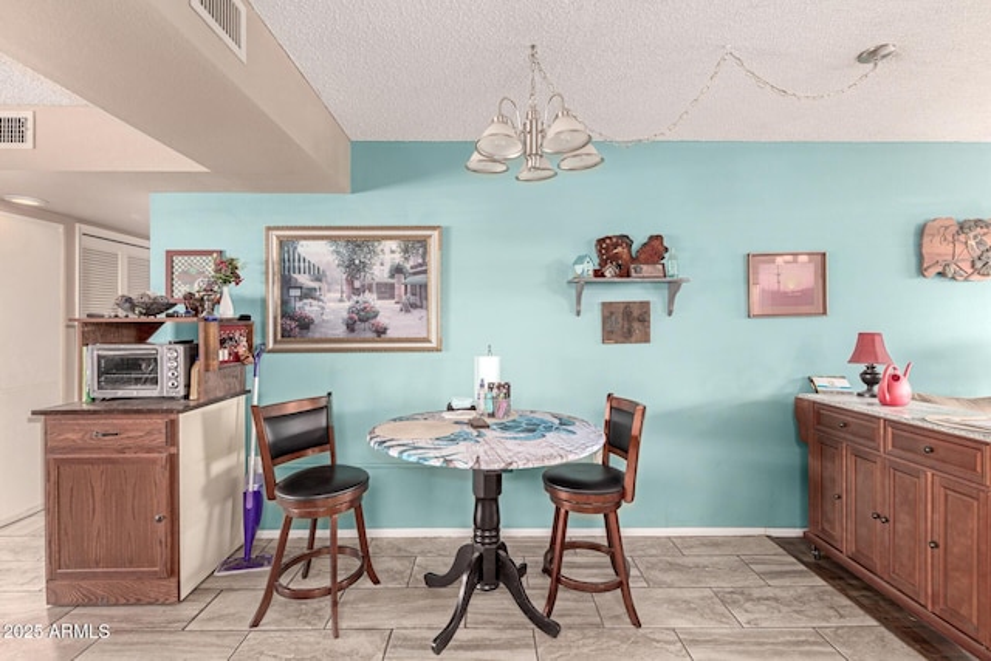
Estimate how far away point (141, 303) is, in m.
2.547
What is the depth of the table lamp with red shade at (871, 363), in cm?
267.9
